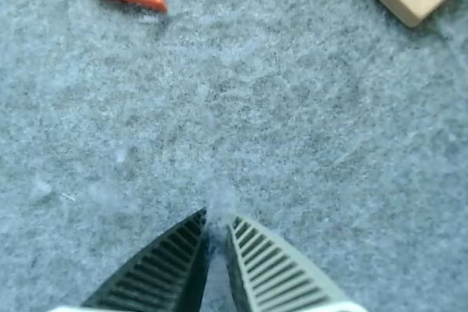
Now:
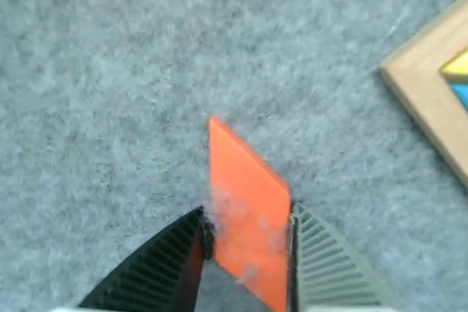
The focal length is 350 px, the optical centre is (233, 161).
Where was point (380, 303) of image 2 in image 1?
on the gripper
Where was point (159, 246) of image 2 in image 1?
on the gripper
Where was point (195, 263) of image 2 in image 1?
on the gripper
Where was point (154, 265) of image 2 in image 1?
on the gripper
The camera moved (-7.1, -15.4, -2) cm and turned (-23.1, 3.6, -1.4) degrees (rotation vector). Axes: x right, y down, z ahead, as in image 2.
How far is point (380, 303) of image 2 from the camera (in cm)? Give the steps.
Match in image 1: it moves with the camera, so can't triangulate
Depth by eye: about 7.8 cm
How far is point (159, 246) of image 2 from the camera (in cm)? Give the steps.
Match in image 1: it moves with the camera, so can't triangulate
Depth by eye: about 10.4 cm
